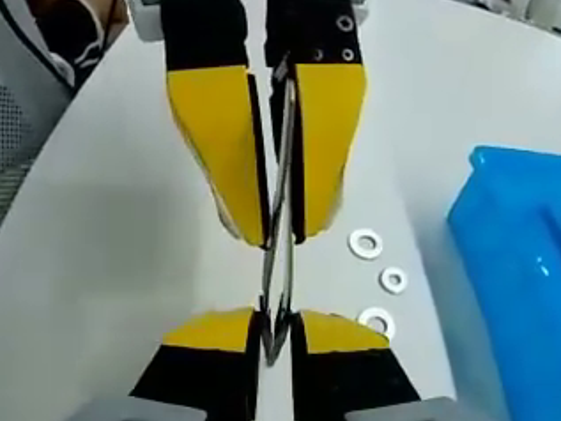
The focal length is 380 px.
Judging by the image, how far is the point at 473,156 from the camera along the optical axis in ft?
0.63

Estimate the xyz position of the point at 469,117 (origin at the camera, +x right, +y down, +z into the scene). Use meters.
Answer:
(0.184, -0.084, 0.322)

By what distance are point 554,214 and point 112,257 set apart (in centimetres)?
30.0

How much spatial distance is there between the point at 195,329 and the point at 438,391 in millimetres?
124

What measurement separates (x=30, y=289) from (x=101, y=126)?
0.426 ft

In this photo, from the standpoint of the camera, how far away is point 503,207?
6.61 inches

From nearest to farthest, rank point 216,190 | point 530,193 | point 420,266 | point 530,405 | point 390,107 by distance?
point 216,190, point 530,405, point 420,266, point 530,193, point 390,107

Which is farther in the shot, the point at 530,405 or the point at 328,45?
the point at 530,405

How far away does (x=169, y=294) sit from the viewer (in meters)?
0.17

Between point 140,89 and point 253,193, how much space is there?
0.23 meters

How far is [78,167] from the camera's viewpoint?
20.8 cm

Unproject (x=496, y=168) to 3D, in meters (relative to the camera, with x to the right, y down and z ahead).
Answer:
(0.132, -0.020, 0.201)

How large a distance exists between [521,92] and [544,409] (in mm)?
412

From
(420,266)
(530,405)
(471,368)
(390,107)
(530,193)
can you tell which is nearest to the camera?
(530,405)

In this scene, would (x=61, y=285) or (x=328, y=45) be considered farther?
(x=61, y=285)

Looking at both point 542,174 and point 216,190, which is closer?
point 216,190

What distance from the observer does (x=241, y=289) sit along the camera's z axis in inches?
6.98

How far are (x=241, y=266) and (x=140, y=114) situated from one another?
0.467 ft

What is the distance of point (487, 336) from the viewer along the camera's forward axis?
0.568ft

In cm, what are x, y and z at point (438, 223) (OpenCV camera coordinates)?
(10.0, 1.1, 22.5)

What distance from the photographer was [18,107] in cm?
22.0

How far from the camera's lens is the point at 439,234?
8.60 inches

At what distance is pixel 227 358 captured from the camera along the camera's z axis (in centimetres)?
8.2
